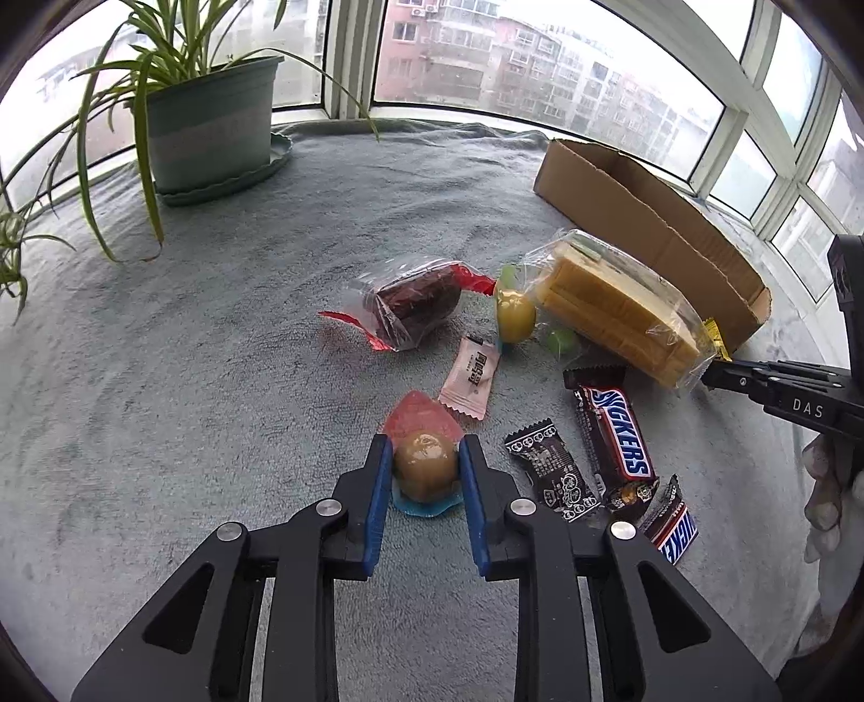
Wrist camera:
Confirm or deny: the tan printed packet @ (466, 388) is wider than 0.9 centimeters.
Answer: Yes
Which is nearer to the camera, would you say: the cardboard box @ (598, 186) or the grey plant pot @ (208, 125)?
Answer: grey plant pot
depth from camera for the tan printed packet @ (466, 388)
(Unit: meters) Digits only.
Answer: 0.150
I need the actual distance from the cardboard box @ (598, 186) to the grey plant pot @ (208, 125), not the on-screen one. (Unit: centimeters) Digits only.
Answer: 32.1
